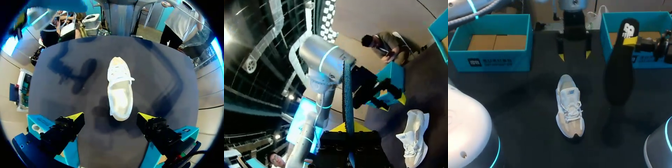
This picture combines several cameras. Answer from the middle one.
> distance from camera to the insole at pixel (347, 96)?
3.6 inches
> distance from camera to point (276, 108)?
214.7 inches
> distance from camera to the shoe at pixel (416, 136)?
8.1 inches
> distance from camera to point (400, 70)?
24.1 inches
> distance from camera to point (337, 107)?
83.8 inches
